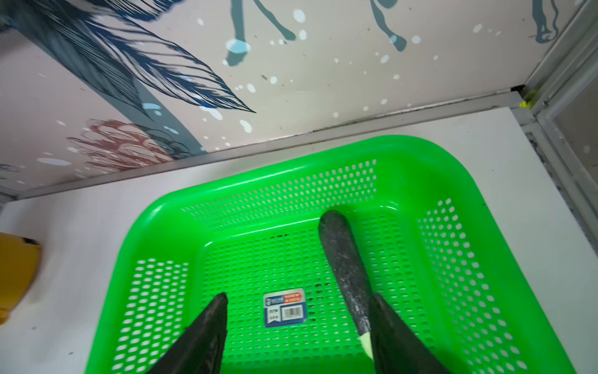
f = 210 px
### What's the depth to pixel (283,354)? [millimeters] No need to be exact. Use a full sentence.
As far as I can tell, pixel (283,354) is 240 millimeters from the camera.

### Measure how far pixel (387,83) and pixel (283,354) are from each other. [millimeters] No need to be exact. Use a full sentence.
The vector from pixel (387,83) to pixel (283,354) has a length of 366 millimeters.

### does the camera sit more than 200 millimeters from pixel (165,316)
yes

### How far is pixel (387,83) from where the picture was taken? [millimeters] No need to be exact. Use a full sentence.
In camera coordinates, pixel (387,83) has a depth of 317 millimeters.

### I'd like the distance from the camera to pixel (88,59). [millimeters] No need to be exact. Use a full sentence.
From where the picture was taken, pixel (88,59) is about 291 millimeters away.

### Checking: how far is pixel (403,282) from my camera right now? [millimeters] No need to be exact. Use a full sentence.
The distance from the camera to pixel (403,282) is 235 millimeters.

